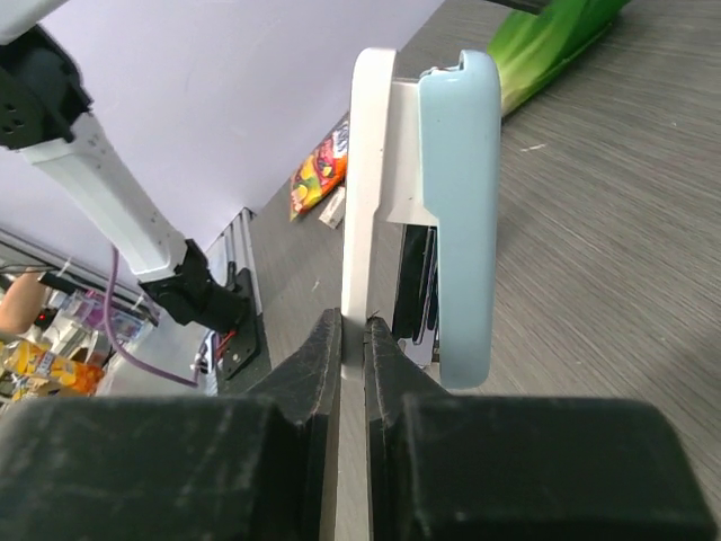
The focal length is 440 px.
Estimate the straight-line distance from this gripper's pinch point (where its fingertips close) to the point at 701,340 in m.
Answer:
0.216

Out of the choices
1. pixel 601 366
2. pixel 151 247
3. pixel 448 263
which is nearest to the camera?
pixel 448 263

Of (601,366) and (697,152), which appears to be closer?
(601,366)

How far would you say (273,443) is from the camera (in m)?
0.044

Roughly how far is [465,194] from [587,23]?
0.373 meters

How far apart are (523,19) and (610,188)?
18.9 cm

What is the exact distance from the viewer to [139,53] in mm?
701

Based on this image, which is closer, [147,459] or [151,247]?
[147,459]

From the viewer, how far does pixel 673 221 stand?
11.35 inches

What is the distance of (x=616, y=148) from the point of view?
1.141 ft

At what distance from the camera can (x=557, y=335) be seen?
30.6cm

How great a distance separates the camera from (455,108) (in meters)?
0.107

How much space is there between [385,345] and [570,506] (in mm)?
82

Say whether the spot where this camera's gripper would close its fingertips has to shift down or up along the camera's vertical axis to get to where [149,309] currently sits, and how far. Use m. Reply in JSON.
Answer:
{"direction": "down", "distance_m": 0.066}

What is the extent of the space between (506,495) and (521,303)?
0.329 m

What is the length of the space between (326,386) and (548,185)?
0.350 metres

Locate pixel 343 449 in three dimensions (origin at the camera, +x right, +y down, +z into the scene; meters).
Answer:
(-0.017, 0.159, 0.390)

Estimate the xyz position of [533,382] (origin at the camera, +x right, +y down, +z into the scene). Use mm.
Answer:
(117, 77, 301)

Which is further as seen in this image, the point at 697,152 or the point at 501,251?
the point at 501,251

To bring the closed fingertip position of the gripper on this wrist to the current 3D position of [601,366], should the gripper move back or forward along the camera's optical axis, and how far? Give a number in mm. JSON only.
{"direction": "forward", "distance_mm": 126}

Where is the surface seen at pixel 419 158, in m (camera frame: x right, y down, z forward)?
(0.015, -0.029, 0.113)

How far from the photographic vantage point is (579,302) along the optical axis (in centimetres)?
30.5

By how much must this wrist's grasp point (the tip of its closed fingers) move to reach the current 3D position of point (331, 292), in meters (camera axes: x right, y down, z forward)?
(-0.034, 0.009, 0.378)

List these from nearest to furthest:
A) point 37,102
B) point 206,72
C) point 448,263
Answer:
1. point 448,263
2. point 37,102
3. point 206,72

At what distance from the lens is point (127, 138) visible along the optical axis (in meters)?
0.767

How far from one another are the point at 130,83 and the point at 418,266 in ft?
2.545

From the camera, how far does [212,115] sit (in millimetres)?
781
